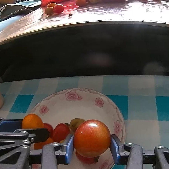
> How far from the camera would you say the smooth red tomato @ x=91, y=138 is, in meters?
0.124 m
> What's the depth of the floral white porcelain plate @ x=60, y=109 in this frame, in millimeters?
270 mm
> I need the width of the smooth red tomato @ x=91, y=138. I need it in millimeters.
35 mm
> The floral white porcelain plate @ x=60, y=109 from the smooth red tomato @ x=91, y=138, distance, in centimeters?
16.0 cm
